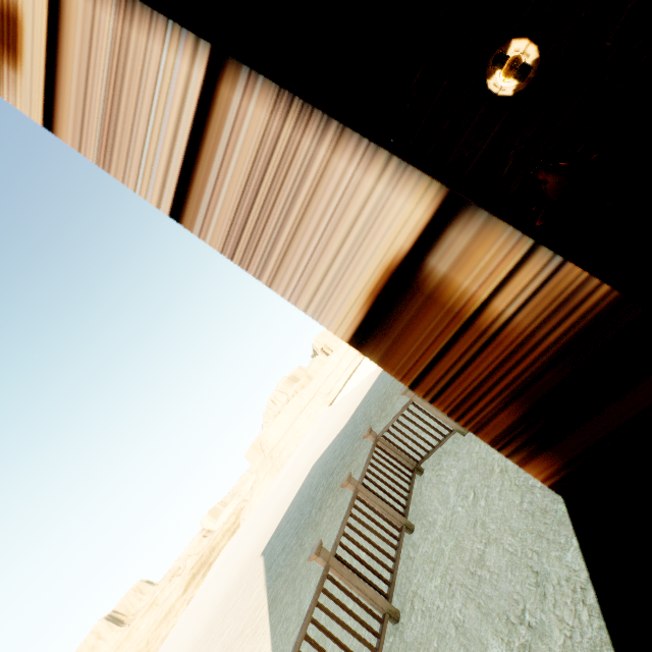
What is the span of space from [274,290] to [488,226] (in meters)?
0.25

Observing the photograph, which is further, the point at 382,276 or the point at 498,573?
the point at 498,573

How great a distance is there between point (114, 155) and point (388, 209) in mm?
382

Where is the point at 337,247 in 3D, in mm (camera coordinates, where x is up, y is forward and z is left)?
(88, 365, -13)

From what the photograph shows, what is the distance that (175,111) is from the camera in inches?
15.2

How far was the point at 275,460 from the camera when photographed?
3081 inches

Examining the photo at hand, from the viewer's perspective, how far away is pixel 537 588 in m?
2.12

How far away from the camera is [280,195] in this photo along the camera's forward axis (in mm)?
371

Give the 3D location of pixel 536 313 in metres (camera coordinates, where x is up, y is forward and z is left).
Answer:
(0.01, 0.31, -0.20)

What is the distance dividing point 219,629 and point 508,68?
1850cm

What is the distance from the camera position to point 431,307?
0.35 m

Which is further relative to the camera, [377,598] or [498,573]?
[377,598]

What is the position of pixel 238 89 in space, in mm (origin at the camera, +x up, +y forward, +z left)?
(254, 350, 93)

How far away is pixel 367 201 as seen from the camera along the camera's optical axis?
0.34 meters

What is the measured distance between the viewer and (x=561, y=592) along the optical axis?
1.96 metres

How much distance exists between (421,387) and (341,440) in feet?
56.2

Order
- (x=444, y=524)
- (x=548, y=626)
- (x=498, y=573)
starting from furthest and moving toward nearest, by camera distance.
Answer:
(x=444, y=524)
(x=498, y=573)
(x=548, y=626)

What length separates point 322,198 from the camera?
0.35 meters

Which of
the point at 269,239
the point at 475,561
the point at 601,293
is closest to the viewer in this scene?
the point at 601,293

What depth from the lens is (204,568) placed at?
7725 centimetres

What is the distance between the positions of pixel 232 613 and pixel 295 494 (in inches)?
299

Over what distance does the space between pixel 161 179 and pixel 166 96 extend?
0.31ft
